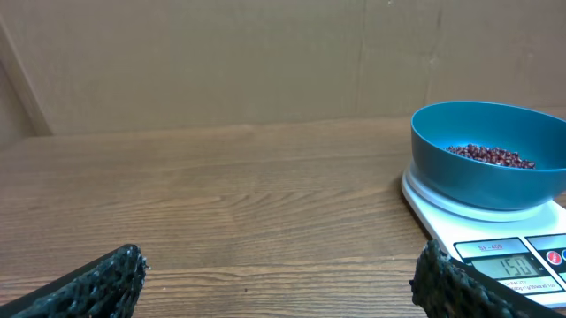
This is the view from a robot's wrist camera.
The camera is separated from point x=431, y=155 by 12 in.
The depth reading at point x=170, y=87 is 23 in.
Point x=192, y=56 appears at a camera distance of 22 in.
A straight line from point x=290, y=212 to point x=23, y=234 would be 13 in long.
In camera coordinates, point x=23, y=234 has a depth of 14 in.
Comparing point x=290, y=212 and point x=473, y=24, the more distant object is point x=473, y=24.
